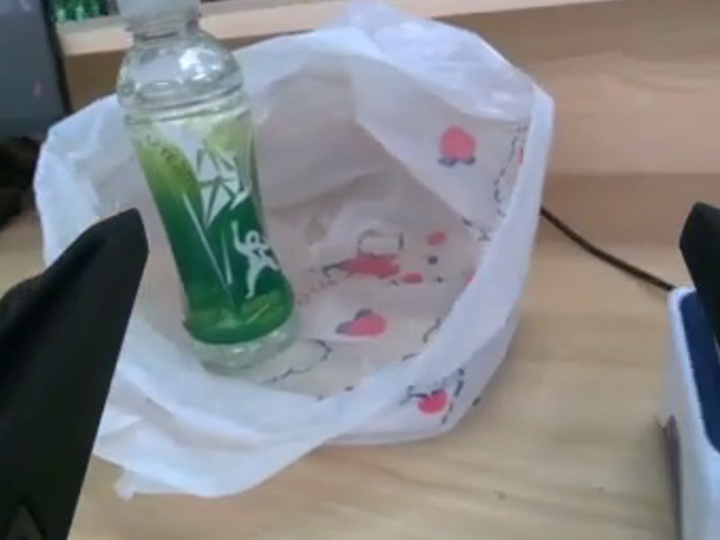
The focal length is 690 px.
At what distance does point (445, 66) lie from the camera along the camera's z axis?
1.301 feet

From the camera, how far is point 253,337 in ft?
1.339

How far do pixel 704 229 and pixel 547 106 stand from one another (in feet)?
0.880

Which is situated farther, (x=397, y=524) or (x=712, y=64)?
(x=712, y=64)

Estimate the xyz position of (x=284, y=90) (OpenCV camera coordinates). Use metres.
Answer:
(-0.048, -0.117, 0.447)

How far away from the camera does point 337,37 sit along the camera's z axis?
1.348 ft

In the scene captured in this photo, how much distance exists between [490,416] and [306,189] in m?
0.256

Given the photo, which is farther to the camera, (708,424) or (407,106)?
(407,106)

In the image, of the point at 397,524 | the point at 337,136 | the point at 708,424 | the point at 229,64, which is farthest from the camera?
the point at 337,136

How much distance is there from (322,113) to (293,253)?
0.116 metres

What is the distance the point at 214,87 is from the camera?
13.74 inches

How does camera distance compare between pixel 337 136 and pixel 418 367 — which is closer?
pixel 418 367

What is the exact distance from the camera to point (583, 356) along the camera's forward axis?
37.2 cm

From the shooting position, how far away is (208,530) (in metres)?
0.311

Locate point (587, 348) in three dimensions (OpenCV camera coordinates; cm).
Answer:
(12.5, 4.3, 37.9)

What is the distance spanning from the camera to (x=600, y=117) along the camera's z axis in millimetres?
565

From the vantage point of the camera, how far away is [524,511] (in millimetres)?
291

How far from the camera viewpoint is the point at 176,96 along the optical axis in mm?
342

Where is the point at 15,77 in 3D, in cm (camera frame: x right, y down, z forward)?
(-29.7, -16.7, 59.6)

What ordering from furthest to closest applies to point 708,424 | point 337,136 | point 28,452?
1. point 337,136
2. point 708,424
3. point 28,452

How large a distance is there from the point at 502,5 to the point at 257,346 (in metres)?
0.273

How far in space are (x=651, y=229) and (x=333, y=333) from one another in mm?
242

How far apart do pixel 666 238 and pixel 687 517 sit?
268mm
